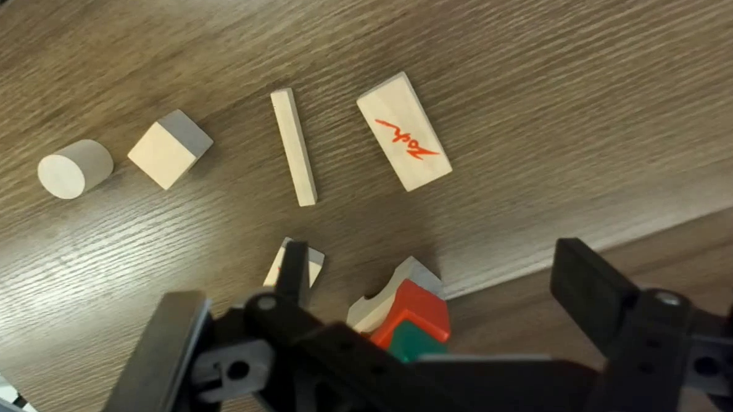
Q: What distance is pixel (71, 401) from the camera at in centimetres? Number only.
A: 38.8
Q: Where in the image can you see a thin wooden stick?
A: (294, 147)
